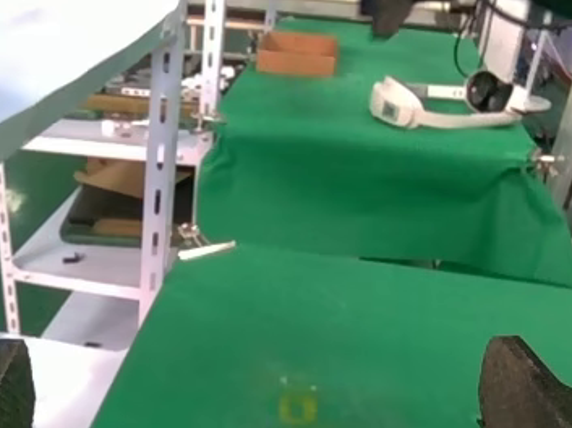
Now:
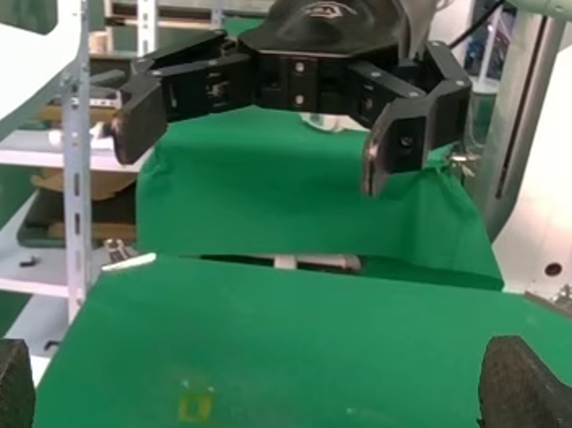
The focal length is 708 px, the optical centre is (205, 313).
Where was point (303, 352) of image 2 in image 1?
[412, 352]
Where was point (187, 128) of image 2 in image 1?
[250, 119]
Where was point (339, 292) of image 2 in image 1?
[441, 290]
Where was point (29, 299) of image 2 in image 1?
[68, 297]
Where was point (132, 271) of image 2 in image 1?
[210, 259]
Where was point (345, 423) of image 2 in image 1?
out of view
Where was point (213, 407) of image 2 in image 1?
[318, 409]
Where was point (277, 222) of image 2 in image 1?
[348, 220]
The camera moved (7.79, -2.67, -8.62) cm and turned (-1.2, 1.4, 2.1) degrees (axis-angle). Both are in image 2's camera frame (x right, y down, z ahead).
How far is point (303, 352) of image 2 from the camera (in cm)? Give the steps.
In image 1: (412, 352)
Lens distortion: small
With the camera's turn undone = (412, 352) rotated by (1.2, -1.4, -2.1) degrees = (394, 330)
Disparity in x = 394 − 303 = 91 px
Pixels from centre = 394 − 205 = 189 px
Depth = (focal length × move right − pixels from centre × move ahead) / disparity = (708 × 7.79 − 189 × (-8.62)) / 91 = (5515.32 − (-1629.18)) / 91 = 7144.5 / 91 = 78.5 cm
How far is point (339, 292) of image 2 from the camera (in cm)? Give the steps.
In image 1: (441, 290)
Lens distortion: small
With the camera's turn undone = (441, 290) rotated by (1.2, -1.4, -2.1) degrees = (421, 267)
Disparity in x = 421 − 339 = 82 px
Pixels from centre = 421 − 205 = 216 px
Depth = (focal length × move right − pixels from centre × move ahead) / disparity = (708 × 7.79 − 216 × (-8.62)) / 82 = (5515.32 − (-1861.92)) / 82 = 7377.24 / 82 = 90.0 cm
